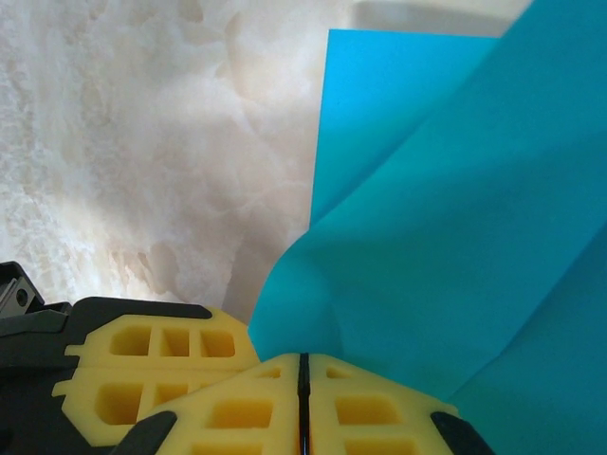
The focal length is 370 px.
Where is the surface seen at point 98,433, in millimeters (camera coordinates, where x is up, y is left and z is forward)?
(-44, 45, 81)

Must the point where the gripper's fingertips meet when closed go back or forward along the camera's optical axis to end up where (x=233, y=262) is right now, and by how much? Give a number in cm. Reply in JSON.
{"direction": "forward", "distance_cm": 4.0}

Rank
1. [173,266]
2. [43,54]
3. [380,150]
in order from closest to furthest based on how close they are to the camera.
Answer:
[380,150]
[173,266]
[43,54]

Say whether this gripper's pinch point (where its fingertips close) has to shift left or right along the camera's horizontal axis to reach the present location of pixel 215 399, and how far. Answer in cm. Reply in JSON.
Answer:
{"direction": "left", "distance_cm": 1.7}

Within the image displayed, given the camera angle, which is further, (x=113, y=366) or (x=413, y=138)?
(x=113, y=366)

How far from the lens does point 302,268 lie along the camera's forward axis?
0.309 ft

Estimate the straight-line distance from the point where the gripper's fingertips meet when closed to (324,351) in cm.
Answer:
0.7

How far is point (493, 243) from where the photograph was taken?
0.07 metres

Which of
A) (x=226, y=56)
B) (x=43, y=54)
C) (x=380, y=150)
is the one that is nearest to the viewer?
(x=380, y=150)

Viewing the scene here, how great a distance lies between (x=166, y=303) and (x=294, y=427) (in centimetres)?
7.1

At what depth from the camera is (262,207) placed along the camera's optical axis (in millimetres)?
116

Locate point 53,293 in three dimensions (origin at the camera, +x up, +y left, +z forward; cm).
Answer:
(-5.7, 22.9, 33.8)

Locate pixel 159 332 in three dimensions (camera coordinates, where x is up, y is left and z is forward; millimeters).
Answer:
(-29, 42, 108)

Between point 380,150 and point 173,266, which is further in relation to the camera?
point 173,266

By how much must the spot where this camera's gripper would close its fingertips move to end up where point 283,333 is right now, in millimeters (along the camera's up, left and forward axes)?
(9, 6, 4)

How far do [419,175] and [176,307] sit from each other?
0.09 m

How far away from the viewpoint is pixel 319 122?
9.2cm

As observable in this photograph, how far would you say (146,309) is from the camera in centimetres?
11.4

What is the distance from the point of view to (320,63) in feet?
0.29

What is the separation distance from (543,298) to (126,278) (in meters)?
0.20

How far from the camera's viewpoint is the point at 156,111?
145 mm

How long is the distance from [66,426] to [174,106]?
0.344 feet

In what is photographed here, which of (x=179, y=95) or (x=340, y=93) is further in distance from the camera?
(x=179, y=95)

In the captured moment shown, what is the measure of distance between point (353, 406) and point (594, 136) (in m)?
0.06

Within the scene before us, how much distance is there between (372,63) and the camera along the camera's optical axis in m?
0.08

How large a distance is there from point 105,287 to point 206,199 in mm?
140

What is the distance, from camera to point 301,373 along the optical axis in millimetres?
81
